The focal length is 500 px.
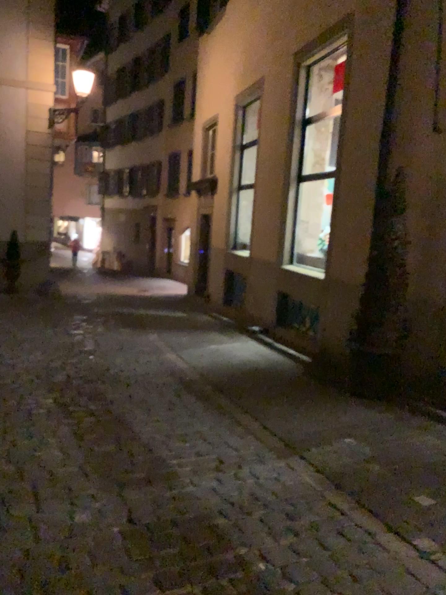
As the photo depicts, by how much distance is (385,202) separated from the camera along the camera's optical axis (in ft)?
15.3

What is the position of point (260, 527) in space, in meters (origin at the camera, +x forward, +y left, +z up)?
(2.51, -0.19, -1.19)

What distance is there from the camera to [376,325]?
4.75m

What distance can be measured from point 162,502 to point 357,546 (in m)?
1.01

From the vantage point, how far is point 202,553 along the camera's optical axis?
2.25m

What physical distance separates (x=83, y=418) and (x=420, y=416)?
278cm

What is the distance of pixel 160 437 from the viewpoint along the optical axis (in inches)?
141

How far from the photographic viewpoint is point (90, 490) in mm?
2709

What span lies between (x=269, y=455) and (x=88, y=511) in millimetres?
1361

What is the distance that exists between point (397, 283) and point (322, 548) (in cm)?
293

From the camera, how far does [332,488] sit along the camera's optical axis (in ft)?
9.82

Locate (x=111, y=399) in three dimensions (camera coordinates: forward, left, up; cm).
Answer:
(429, 95, -94)

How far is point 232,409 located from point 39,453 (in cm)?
177

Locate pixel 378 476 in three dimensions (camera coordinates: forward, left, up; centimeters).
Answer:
(316, -99, -118)

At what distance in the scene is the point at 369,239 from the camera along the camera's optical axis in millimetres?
4777

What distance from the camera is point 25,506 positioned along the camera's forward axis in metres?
2.49

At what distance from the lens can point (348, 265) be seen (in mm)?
4992
